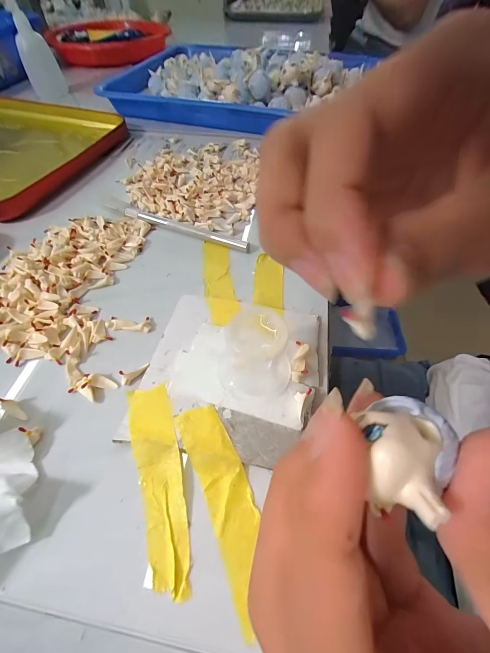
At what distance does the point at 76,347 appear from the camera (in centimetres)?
16.4

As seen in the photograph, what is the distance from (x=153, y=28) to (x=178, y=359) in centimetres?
72.5

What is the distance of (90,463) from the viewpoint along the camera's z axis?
0.434 ft

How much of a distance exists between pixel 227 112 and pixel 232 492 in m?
0.362

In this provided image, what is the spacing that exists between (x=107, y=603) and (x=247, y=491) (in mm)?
63

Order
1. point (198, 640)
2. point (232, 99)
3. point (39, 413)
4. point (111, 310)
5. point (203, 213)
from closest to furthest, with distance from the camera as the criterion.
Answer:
point (198, 640), point (39, 413), point (111, 310), point (203, 213), point (232, 99)

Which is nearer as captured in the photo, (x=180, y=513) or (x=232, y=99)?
(x=180, y=513)

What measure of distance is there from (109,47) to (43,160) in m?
0.308

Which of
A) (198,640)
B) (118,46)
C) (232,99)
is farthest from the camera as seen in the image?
(118,46)

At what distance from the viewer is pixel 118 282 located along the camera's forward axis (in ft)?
0.656

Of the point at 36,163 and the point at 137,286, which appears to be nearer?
the point at 137,286

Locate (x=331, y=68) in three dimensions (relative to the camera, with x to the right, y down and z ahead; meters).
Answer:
(0.102, -0.302, 0.336)

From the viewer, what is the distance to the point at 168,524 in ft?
0.387

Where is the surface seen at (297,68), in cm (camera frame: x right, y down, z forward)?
(5.7, -27.8, 30.9)

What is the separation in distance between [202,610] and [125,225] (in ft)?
0.766

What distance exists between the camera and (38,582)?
0.356ft

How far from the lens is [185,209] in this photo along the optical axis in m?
0.234

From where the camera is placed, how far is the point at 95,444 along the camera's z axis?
0.137 metres

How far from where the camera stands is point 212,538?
0.116 m

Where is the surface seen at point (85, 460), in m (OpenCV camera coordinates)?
(-0.074, 0.062, 0.133)

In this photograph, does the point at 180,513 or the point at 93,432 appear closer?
the point at 180,513

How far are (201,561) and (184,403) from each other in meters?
0.063

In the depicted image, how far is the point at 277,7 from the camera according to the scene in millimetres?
858
